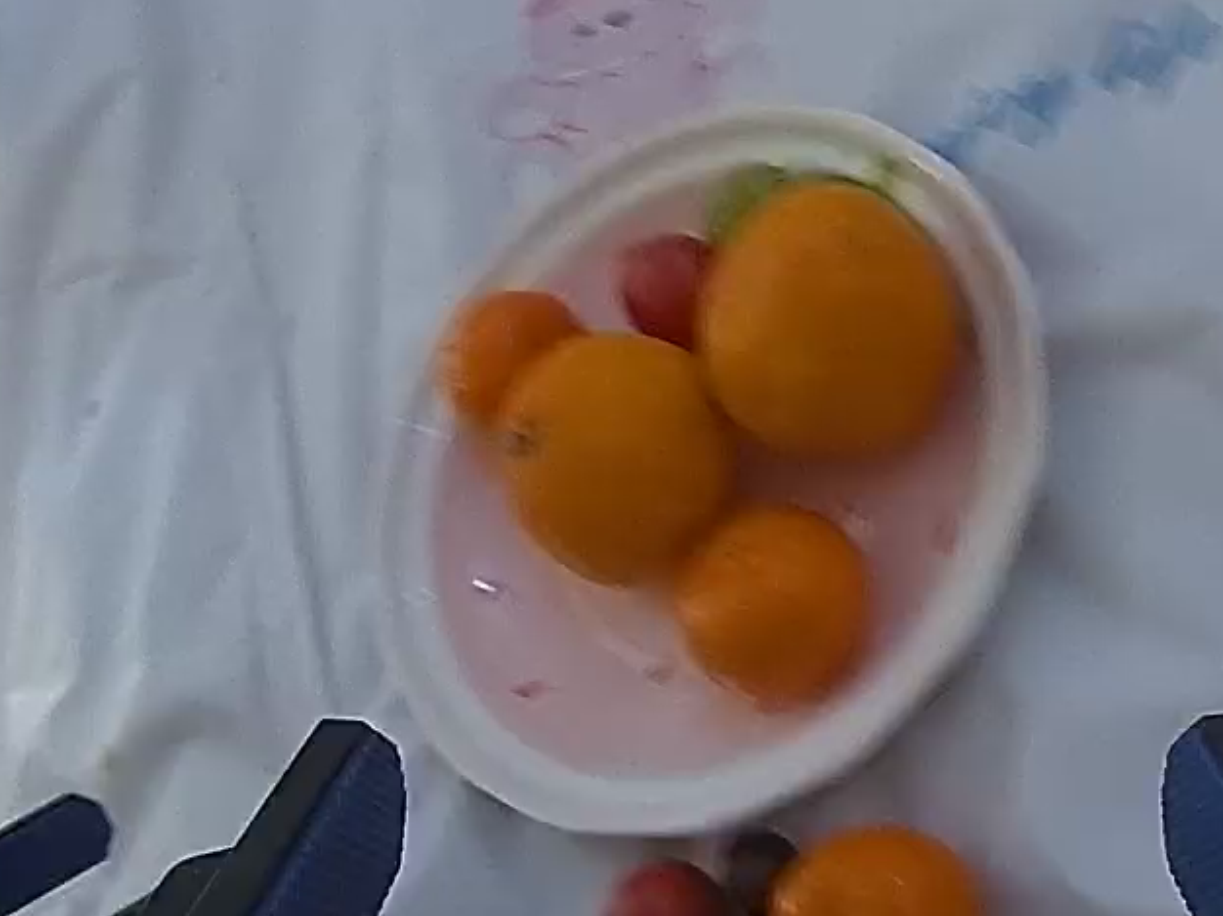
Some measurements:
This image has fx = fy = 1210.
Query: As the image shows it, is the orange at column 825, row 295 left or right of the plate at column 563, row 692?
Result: Right.
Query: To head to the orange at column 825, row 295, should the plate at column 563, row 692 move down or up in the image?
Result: Up.
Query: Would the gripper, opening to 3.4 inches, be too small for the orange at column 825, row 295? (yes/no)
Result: No.
